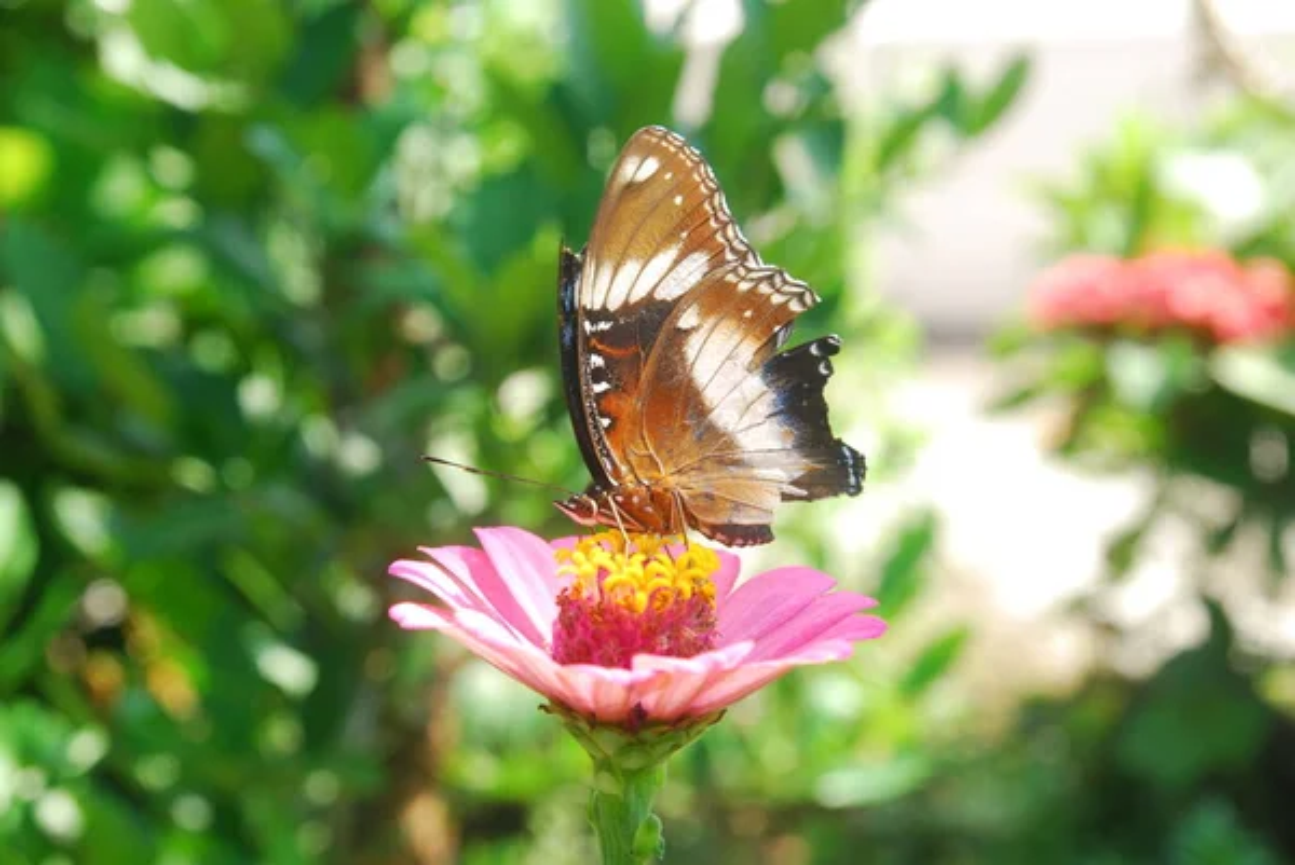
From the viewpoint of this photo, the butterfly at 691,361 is 28.2 cm away.
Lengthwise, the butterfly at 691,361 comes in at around 5.0 cm.
